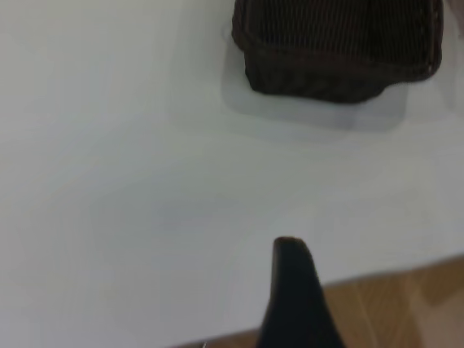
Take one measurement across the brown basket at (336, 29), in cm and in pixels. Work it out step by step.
True size ≈ 20.0 cm
Opposite edges: (233, 29), (441, 29)
Size in the image = 441 - 233 = 208 px
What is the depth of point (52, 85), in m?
0.582
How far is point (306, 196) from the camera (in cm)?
51.4
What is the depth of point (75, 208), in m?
0.514
